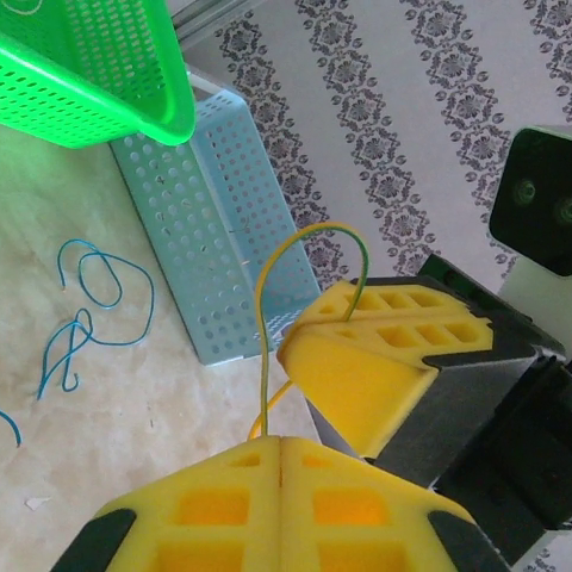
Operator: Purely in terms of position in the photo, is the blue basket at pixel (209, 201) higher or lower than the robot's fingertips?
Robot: The blue basket at pixel (209, 201) is higher in the photo.
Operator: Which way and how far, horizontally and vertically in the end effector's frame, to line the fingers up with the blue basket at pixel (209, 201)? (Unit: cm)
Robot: Shift 6.3 centimeters to the left and 3.9 centimeters down.
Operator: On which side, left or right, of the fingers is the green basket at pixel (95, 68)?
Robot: Left for the green basket at pixel (95, 68).
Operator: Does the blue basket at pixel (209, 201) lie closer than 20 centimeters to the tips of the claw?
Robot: no
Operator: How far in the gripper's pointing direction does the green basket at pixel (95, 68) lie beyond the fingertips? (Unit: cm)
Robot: Looks like 38.0 centimeters.
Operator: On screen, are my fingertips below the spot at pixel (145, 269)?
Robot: Yes.
